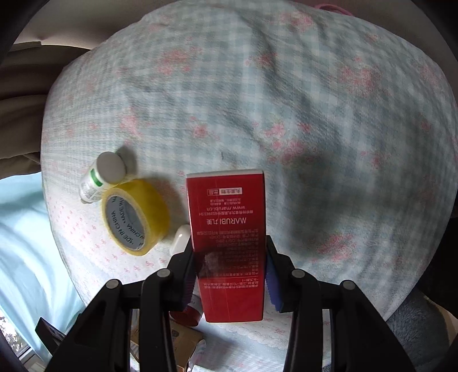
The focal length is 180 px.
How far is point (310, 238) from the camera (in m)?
0.163
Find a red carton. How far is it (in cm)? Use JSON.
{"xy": [227, 229], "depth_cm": 9.3}
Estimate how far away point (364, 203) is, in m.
0.137
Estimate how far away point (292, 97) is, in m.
0.134
